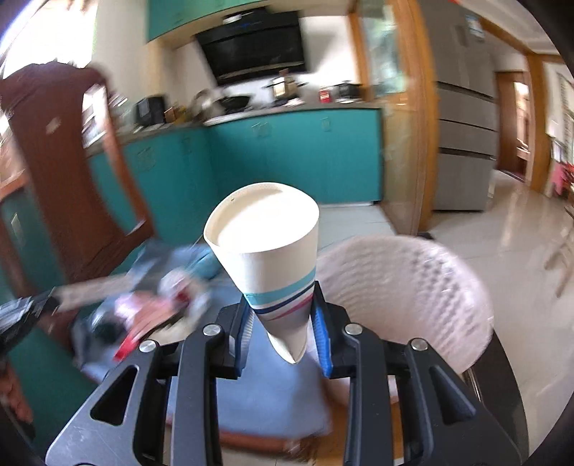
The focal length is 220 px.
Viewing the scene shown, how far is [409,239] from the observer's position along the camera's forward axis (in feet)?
1.14

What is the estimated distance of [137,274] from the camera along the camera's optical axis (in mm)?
444

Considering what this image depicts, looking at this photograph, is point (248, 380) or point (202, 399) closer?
point (202, 399)

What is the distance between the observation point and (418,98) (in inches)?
28.16

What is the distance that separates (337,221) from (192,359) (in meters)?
1.48

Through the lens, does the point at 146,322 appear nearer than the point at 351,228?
Yes

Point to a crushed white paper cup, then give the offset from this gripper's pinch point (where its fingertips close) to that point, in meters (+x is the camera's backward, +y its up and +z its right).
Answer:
(267, 247), offset (0.047, 0.031, -0.007)

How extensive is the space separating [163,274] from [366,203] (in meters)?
1.53

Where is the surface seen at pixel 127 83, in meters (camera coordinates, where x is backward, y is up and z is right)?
(-1.042, 1.115, -1.170)

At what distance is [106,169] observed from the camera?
626 millimetres

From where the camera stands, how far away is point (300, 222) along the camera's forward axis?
90mm

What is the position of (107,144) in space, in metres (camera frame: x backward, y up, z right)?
(-0.385, 0.221, -0.439)

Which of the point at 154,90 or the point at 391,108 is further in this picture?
the point at 154,90

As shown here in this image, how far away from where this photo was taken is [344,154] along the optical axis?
1.46 metres

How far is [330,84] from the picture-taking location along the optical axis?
5.269 ft

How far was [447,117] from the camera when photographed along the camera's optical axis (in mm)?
1036

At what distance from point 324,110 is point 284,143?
0.37 metres

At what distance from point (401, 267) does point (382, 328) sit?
130mm
